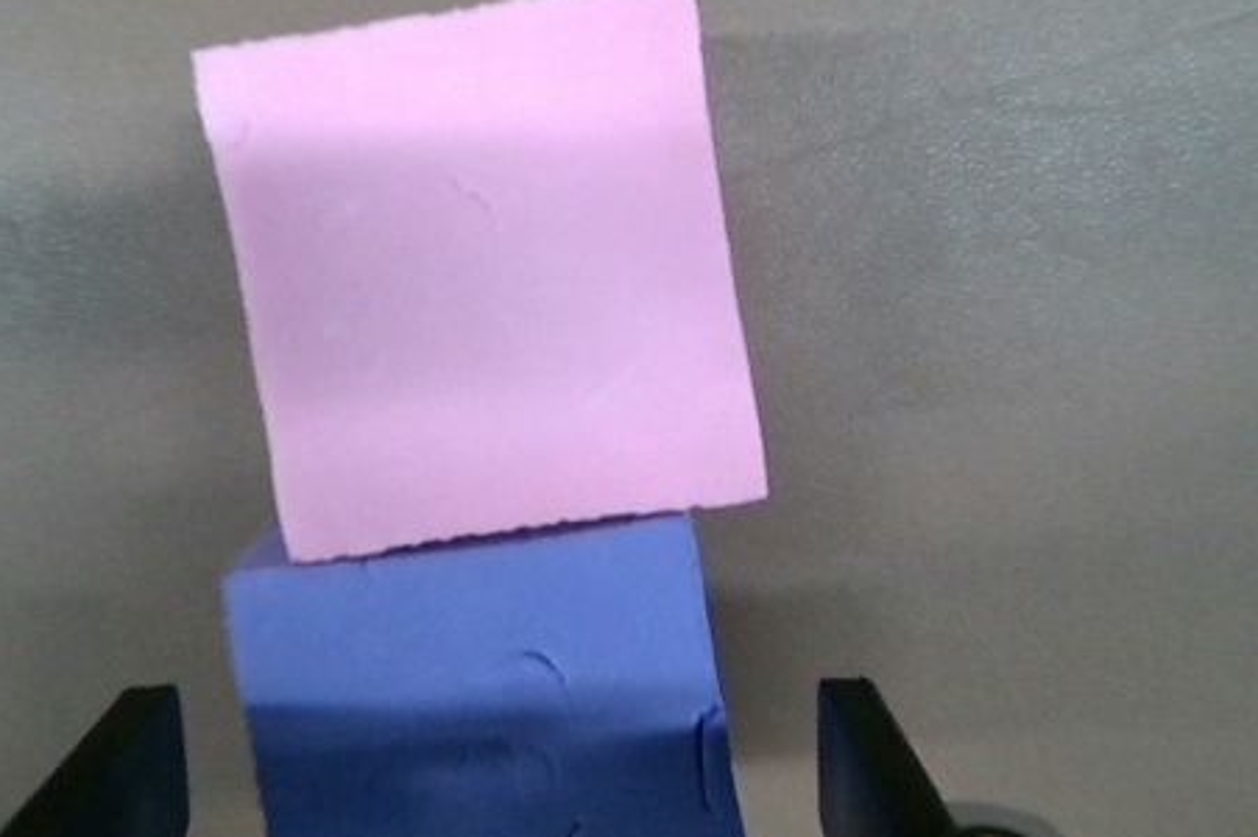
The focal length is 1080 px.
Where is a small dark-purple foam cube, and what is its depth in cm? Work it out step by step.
Location: (486, 763)
Edge pixels: (255, 766), (723, 717)
Span in pixels = √((723 - 255)² + (766 - 717)²) = 471 px
Actual span ≈ 5.7 cm
Depth = focal length · actual span / span in pixels = 1080 · 5.7 / 471 = 13.1 cm
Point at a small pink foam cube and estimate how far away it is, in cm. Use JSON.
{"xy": [475, 266], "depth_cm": 12.1}
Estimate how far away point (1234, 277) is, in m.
0.18
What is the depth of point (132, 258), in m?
0.19
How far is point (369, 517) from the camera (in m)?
0.12
